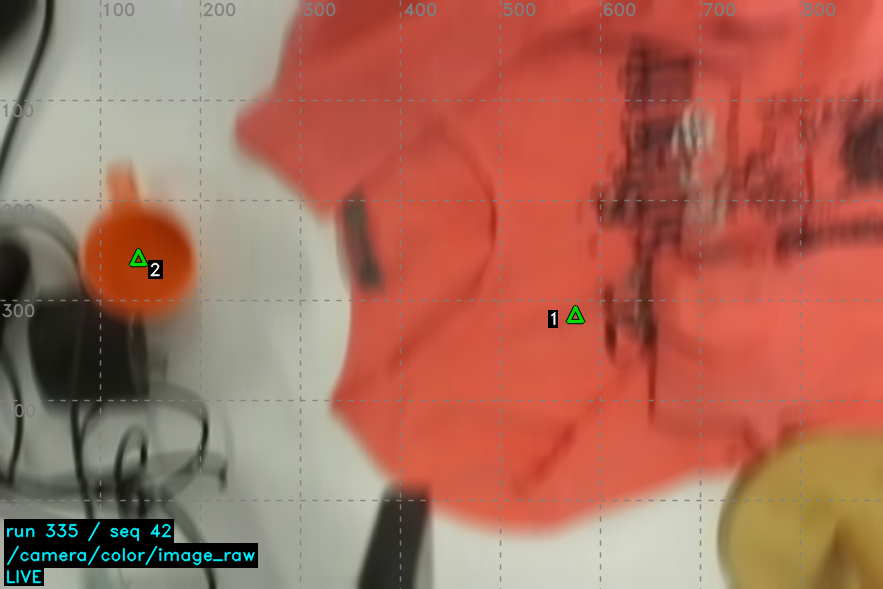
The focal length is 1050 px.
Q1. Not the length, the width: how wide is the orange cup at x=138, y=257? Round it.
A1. About 6 centimeters, judging by the image.

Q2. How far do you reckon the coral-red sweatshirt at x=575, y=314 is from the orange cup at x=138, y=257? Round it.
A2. Around 24 centimeters, point to point.

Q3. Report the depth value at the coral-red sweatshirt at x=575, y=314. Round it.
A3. I'd estimate 60 centimeters.

